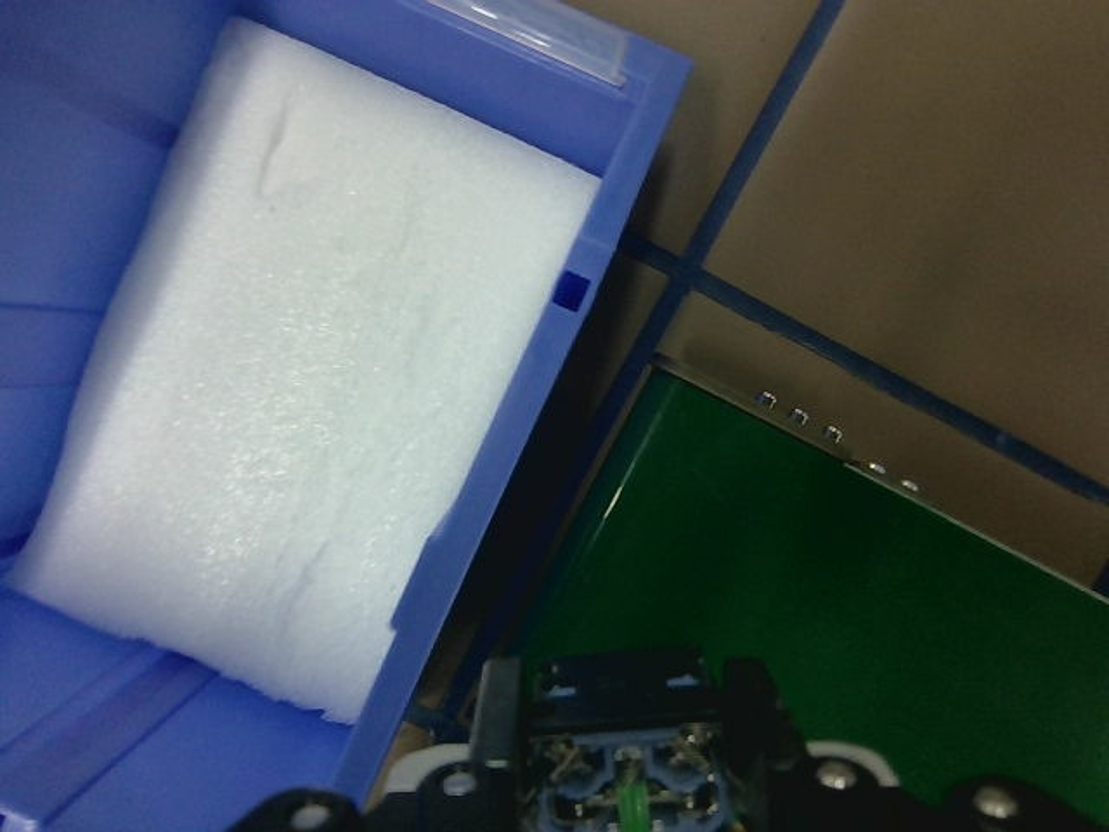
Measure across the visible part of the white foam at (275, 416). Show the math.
Real size ~ 25.3 cm
Edges: (174, 646), (417, 96)
Size in the image = sqrt((417 - 174)**2 + (646 - 96)**2) = 601 px
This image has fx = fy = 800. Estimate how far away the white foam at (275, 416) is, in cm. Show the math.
Distance = focal length * real size / size in the image = 800 * 25.3 / 601 = 33.7 cm
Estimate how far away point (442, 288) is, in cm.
33.5
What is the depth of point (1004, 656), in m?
0.31
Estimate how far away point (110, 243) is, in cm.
32.5
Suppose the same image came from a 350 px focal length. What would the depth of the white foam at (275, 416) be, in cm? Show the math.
Distance = focal length * real size / size in the image = 350 * 25.3 / 601 = 14.7 cm
